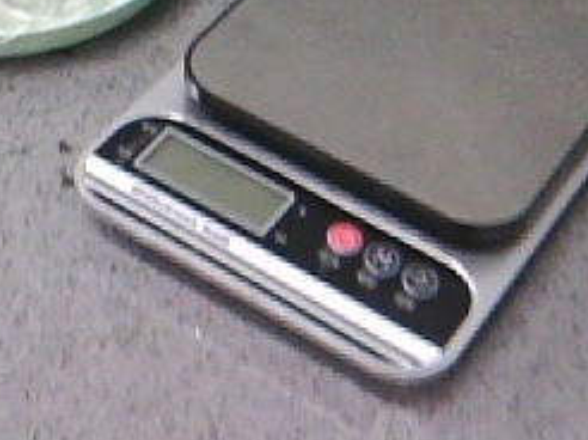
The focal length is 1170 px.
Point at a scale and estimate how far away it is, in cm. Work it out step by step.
Pixel: (369, 142)
Opposite edges: (227, 9), (547, 236)
Span in the image = √((547 - 227)² + (236 - 9)²) = 392 px
Real span ≈ 14.2 cm
Depth = focal length × real span / span in the image = 1170 × 14.2 / 392 = 42.4 cm
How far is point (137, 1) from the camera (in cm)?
46.8
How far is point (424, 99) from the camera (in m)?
0.415
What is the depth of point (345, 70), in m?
0.422
